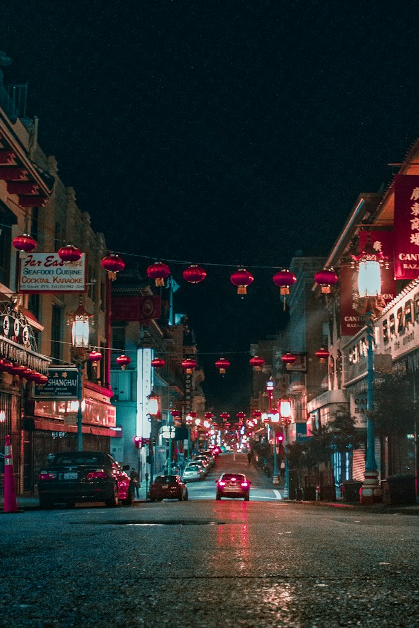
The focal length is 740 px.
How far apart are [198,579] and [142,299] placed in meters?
47.6

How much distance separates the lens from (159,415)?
210 ft

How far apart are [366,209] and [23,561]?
3820 cm

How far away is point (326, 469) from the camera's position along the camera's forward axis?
167 ft

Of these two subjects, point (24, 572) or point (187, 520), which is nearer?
point (24, 572)

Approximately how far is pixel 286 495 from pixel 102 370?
50.5 feet

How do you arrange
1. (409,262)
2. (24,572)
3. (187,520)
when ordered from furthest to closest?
(409,262), (187,520), (24,572)

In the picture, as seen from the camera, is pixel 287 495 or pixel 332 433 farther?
pixel 287 495

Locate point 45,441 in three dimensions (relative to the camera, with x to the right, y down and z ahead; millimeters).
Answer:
(-8023, 6253, 36222)

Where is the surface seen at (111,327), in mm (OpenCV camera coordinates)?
(-7820, 1104, 59414)

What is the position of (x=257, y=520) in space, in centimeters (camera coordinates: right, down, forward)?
(78, 335, 1181)

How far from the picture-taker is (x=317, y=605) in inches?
128

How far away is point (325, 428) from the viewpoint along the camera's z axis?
128ft

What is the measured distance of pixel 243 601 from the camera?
335 cm

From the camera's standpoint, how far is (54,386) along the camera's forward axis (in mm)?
31836

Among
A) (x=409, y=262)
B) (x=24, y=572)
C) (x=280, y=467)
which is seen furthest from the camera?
(x=280, y=467)

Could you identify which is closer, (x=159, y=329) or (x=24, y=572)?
(x=24, y=572)

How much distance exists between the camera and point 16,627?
9.15ft

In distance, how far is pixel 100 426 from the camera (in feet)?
156

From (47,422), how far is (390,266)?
17.4m

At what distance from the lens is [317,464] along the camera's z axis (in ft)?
143

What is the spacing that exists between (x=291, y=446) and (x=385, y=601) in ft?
140

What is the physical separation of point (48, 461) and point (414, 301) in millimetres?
12219
